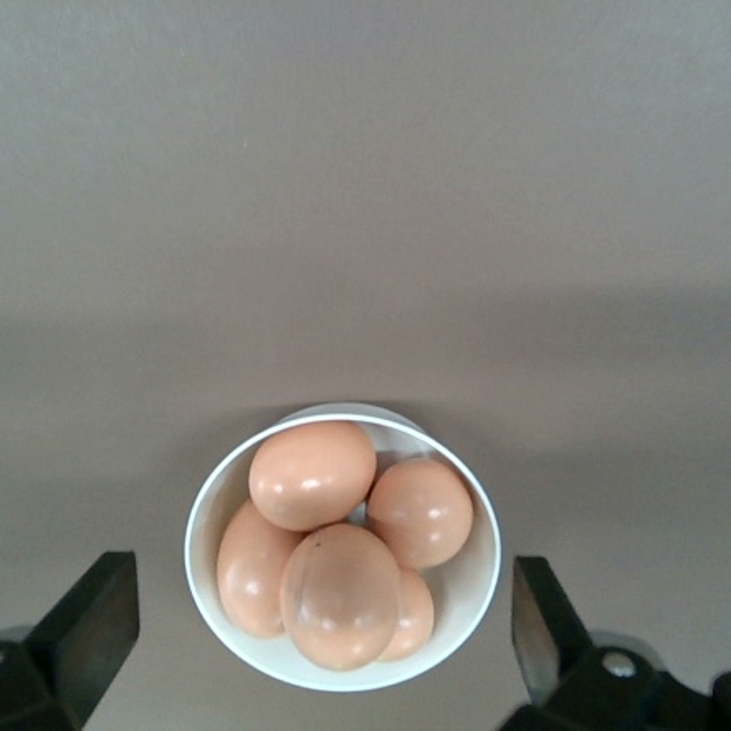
Using the bowl at 462,582 as the anchor, say whether the small smooth orange-brown egg at 257,549 is right or left of it in the image.
Left.
fingertips past the small smooth orange-brown egg at 257,549 after moving the gripper 4 cm forward?
No.
